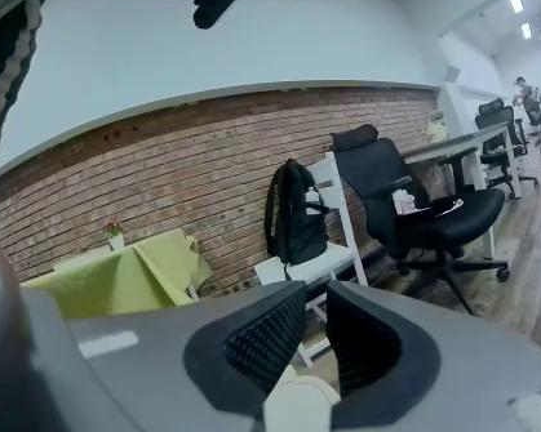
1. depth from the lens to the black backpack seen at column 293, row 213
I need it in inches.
35.9 inches.
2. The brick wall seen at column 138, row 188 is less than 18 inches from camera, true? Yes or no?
No.
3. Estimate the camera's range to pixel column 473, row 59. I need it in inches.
69.5 inches.
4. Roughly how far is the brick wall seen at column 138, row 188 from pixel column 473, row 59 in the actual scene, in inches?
220.6 inches.
